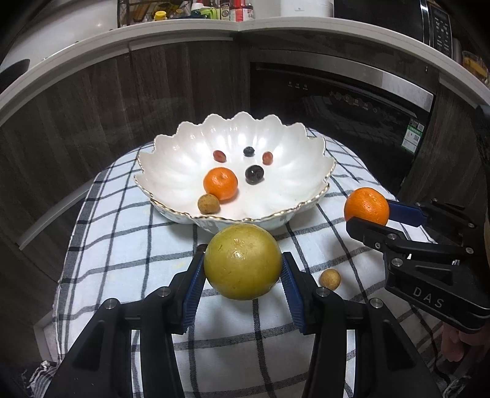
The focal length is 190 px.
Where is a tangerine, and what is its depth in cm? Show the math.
Position in the image: (220, 181)
Edges: (206, 174), (236, 191)
Apparent size = √((236 − 206)² + (191 − 174)²) = 34 px
True size ≈ 4.6 cm
Depth = focal length × true size ÷ apparent size = 190 × 4.6 ÷ 34 = 25.7 cm
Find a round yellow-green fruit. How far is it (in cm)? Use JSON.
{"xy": [242, 257], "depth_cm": 9.2}
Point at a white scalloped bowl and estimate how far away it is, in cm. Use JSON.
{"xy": [295, 183], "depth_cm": 28.1}
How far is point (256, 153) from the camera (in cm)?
34.9
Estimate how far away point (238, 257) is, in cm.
9.3
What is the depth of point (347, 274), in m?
0.18
